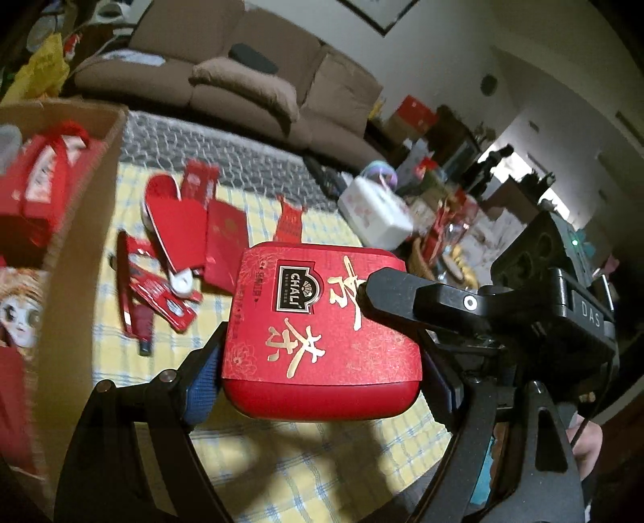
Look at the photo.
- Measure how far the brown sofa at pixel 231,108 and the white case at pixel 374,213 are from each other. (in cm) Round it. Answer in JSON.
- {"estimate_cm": 79}
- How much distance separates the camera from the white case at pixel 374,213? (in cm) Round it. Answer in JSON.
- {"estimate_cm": 54}
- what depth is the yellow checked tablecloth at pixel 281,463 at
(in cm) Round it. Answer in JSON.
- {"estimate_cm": 18}
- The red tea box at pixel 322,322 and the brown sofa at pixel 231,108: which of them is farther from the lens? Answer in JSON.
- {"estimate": "brown sofa"}
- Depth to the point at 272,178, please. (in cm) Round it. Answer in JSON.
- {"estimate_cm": 54}
